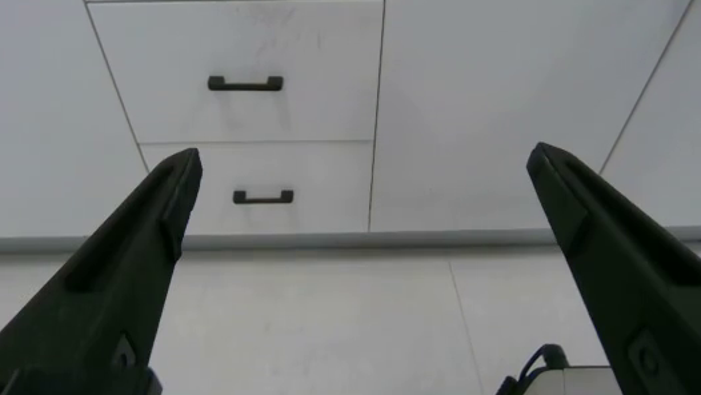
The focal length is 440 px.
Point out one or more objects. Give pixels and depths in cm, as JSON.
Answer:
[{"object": "cabinet fronts", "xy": [472, 75], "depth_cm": 61.9}]

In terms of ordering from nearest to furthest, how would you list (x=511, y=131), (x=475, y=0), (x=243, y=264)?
(x=475, y=0) → (x=511, y=131) → (x=243, y=264)

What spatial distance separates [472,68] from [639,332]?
0.574 m

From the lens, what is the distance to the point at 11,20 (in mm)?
533

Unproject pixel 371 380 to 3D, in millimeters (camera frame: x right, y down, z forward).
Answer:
(33, 302, 728)

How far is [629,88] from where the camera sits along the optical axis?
25.66 inches

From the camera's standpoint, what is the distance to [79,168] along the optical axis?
0.683 meters

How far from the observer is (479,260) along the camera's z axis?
90.1cm

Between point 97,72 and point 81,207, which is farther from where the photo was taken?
point 81,207

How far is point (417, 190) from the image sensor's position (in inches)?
29.87

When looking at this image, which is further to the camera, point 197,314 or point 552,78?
point 197,314

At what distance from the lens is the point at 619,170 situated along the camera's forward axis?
759 mm

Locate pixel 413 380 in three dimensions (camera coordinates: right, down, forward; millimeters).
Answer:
(103, 303, 732)

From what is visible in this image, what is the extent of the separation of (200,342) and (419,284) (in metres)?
0.414

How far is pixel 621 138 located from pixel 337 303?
0.558 metres

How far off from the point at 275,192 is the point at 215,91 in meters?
0.202

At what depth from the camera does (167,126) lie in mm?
642

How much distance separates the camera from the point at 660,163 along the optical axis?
752 mm
